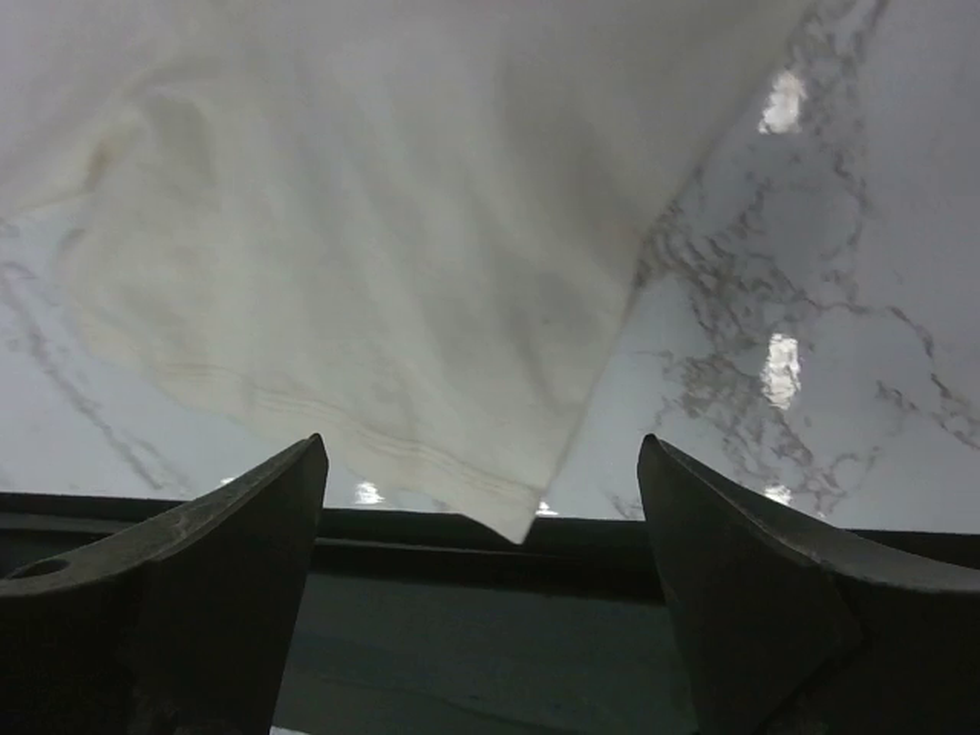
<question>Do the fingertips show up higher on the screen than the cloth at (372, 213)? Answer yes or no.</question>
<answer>No.</answer>
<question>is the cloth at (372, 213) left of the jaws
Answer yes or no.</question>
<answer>Yes.</answer>
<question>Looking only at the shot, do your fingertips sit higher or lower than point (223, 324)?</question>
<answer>Lower.</answer>
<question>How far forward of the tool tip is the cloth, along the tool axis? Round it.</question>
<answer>7 cm.</answer>
